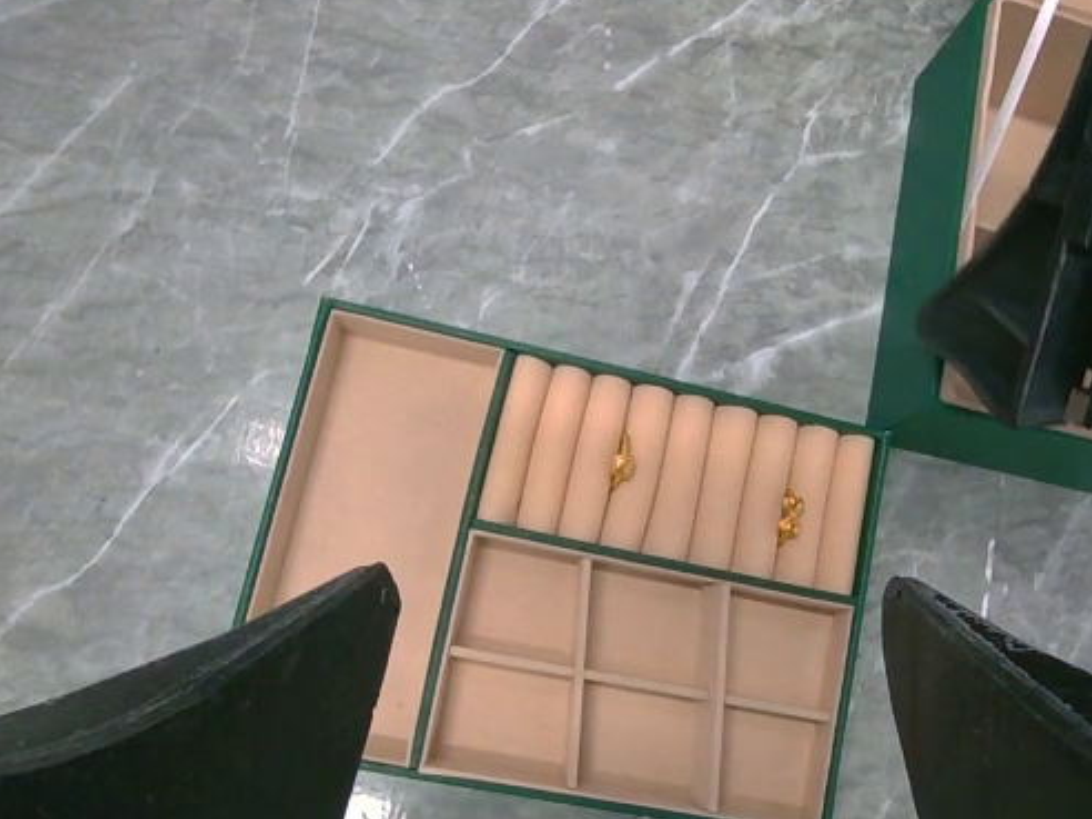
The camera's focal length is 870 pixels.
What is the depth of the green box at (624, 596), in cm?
31.6
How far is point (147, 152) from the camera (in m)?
0.322
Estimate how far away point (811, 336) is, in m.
0.361
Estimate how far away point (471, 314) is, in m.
0.336
